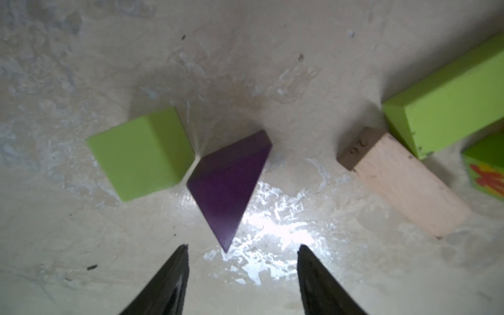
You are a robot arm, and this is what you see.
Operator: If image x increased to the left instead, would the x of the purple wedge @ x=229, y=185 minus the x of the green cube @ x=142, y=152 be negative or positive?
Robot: negative
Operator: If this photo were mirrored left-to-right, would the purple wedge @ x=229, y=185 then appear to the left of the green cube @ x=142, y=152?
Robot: yes
